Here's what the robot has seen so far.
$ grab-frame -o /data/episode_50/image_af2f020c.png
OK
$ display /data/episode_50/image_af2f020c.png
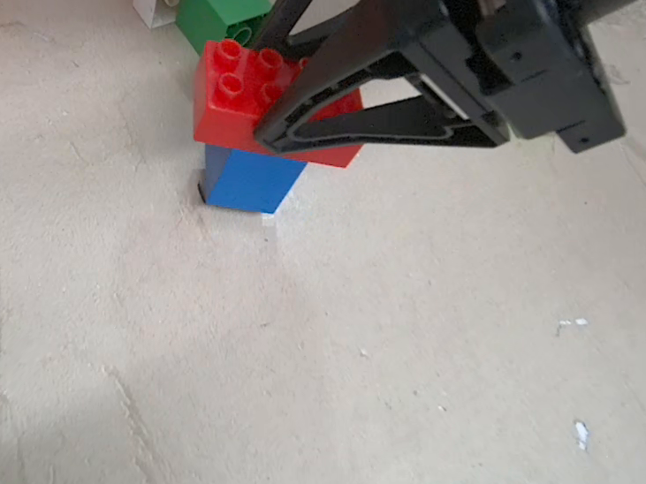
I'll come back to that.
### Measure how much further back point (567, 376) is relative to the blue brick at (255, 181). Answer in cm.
4 cm

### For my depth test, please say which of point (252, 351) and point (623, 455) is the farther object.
point (623, 455)

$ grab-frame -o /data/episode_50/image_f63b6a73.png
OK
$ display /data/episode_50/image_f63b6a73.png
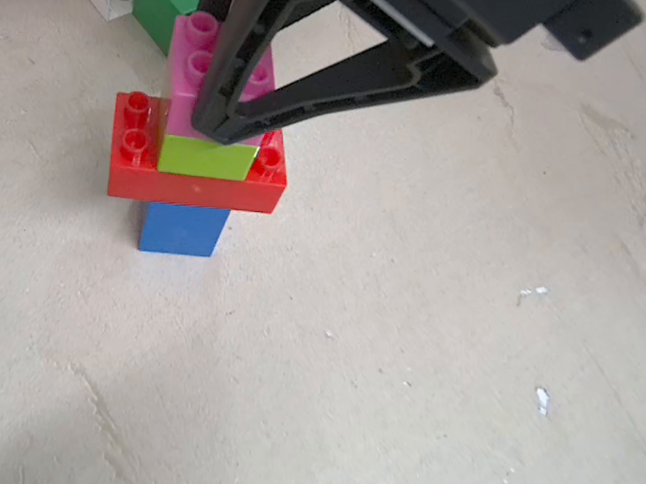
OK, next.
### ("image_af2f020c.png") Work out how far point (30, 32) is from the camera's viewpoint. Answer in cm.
27 cm

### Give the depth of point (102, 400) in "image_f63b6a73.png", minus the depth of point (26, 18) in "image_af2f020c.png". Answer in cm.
-6 cm

